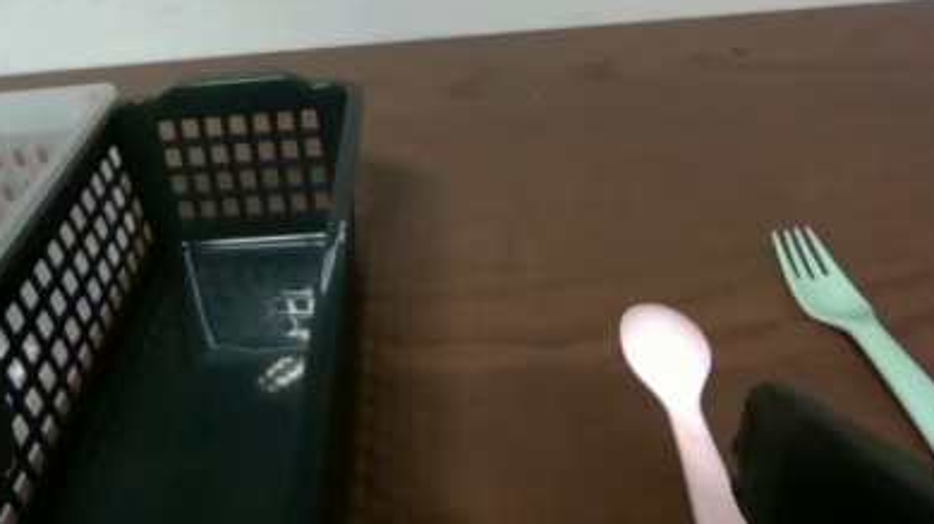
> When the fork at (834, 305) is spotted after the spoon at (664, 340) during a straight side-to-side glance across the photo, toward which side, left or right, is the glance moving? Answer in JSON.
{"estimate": "right"}
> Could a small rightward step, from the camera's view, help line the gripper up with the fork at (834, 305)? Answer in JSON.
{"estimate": "yes"}
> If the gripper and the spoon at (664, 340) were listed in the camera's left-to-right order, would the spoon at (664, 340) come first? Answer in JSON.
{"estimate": "no"}
